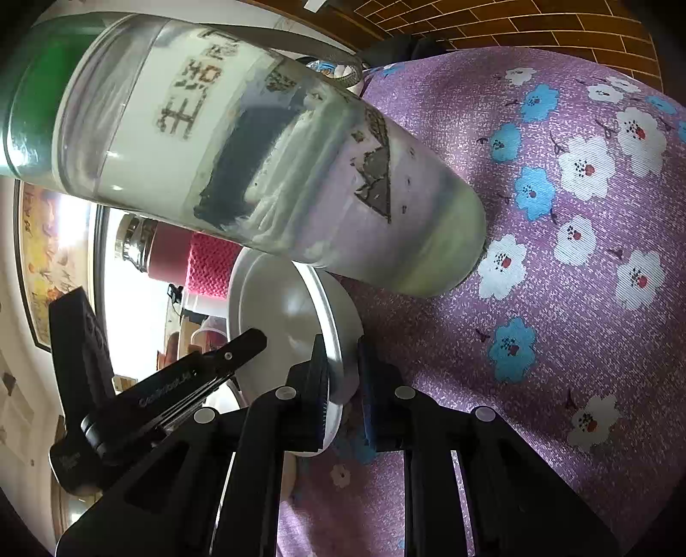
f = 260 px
- distance from camera to the spot at <221, 290>? (in inches)
- The camera is separated from the spot at <221, 290> by 7.8 inches.
- Work out how far the spot at <135, 312> is from the camera's viewpoint. (in inches)
- The z-distance from the camera to the spot at <135, 312> is 57.3 inches.
- Assess if the spot at <416, 290> is at a larger distance from the camera than the spot at <239, 292>.
- No
